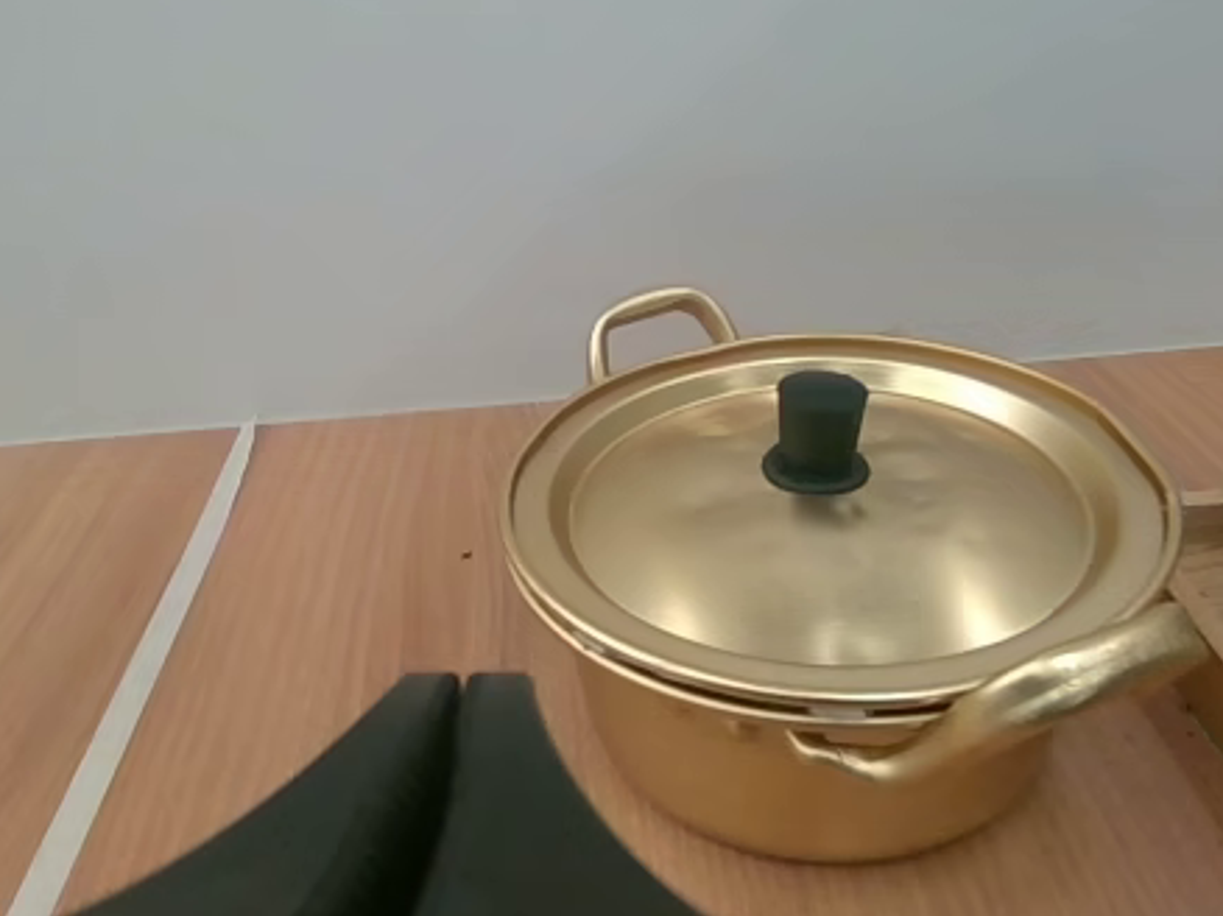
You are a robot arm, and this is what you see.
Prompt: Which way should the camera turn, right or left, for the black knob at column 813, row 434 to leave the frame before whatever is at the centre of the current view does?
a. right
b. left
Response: b

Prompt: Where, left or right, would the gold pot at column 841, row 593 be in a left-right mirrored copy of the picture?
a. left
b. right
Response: a

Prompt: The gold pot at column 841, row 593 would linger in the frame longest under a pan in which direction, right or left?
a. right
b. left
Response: a

